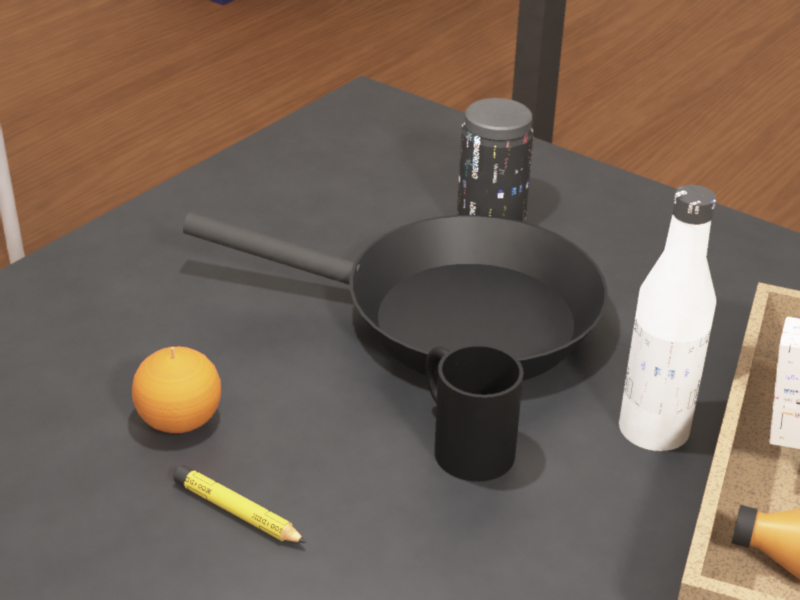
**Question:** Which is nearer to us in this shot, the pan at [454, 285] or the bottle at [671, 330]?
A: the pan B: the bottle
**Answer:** B

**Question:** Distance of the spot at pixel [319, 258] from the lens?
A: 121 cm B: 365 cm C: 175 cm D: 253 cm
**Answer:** A

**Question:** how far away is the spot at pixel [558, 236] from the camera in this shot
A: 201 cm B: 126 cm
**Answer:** B

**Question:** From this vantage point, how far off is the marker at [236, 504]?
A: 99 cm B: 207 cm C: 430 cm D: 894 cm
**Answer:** A

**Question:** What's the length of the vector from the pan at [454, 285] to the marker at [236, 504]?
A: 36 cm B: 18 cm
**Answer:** A

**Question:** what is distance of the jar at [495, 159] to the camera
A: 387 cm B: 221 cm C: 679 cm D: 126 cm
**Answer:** D

